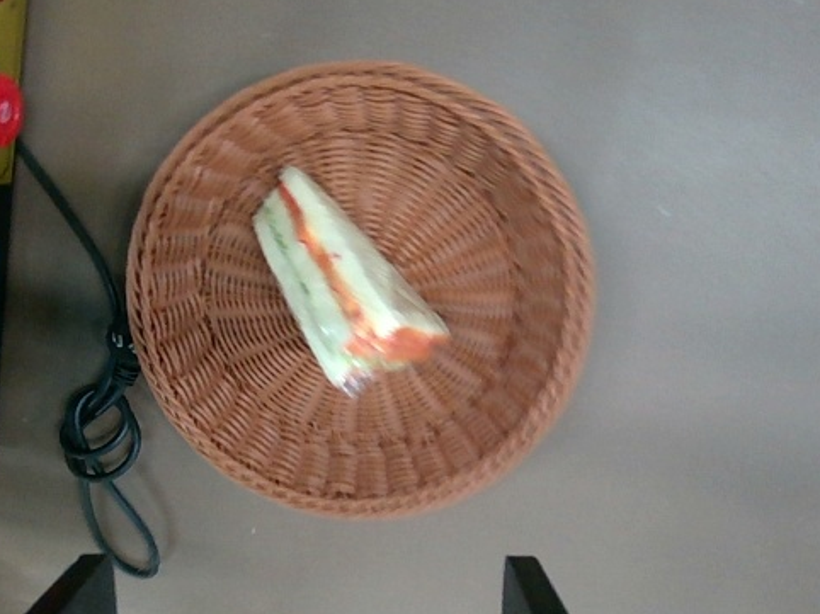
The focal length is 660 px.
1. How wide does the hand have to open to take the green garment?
no green garment in this image
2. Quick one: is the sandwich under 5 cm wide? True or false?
false
